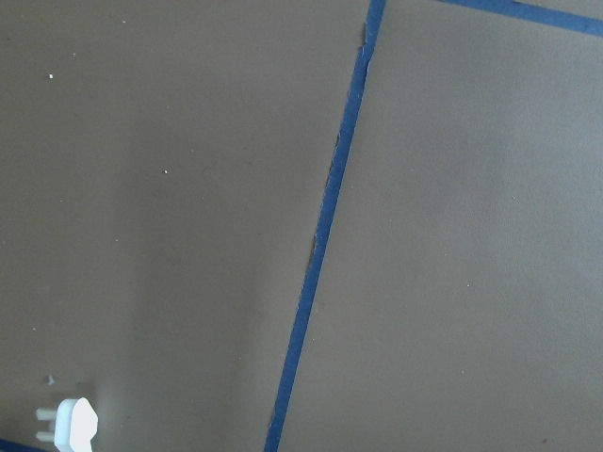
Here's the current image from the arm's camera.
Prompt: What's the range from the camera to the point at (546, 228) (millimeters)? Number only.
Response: 302

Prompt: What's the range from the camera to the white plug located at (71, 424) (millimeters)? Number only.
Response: 317

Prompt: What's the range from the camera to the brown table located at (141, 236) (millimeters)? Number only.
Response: 319

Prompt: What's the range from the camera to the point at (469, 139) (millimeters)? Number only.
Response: 298

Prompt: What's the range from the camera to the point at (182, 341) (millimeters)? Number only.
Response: 326

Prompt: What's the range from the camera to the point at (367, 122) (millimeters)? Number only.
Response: 301

